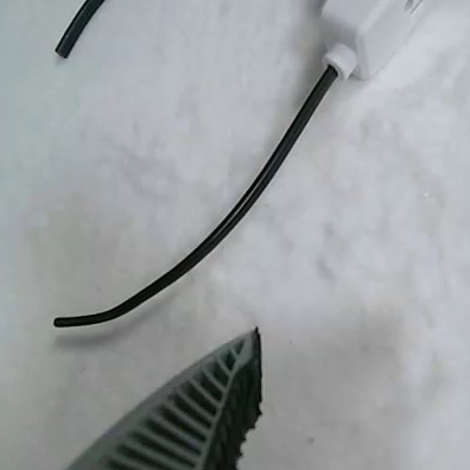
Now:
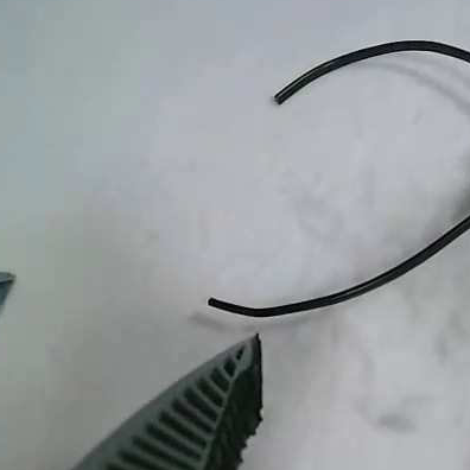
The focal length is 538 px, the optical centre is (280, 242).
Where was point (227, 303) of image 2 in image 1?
[78, 316]
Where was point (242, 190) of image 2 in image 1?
[58, 177]
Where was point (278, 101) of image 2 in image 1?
[62, 55]
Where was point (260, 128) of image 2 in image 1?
[53, 96]
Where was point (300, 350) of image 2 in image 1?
[178, 333]
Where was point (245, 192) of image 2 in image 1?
[61, 179]
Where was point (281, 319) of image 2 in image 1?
[147, 307]
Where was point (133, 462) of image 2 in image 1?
on the gripper
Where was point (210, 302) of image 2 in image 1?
[57, 323]
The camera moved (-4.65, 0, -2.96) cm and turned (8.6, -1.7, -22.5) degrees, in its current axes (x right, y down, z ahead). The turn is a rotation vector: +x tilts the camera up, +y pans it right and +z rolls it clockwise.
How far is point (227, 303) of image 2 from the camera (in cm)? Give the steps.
Match in image 1: (78, 316)
Lens distortion: small
With the camera's turn undone = (78, 316) rotated by (-8.6, 1.7, 22.5) degrees = (63, 315)
Shift in x = 63 − 227 = -164 px
Pixels from centre = 63 − 280 = -217 px
Depth = (focal length × move right − pixels from centre × move ahead) ÷ shift = (538 × (-4.65) − (-217) × (-2.96)) ÷ (-164) = (-2501.7 − 642.32) ÷ (-164) = -3144.02 ÷ (-164) = 19.2 cm
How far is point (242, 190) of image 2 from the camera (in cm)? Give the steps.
Match in image 1: (58, 177)
Lens distortion: small
With the camera's turn undone = (58, 177) rotated by (-8.6, 1.7, 22.5) degrees = (105, 182)
Shift in x = 105 − 242 = -137 px
Pixels from centre = 105 − 280 = -175 px
Depth = (focal length × move right − pixels from centre × move ahead) ÷ shift = (538 × (-4.65) − (-175) × (-2.96)) ÷ (-137) = (-2501.7 − 518) ÷ (-137) = -3019.7 ÷ (-137) = 22.0 cm
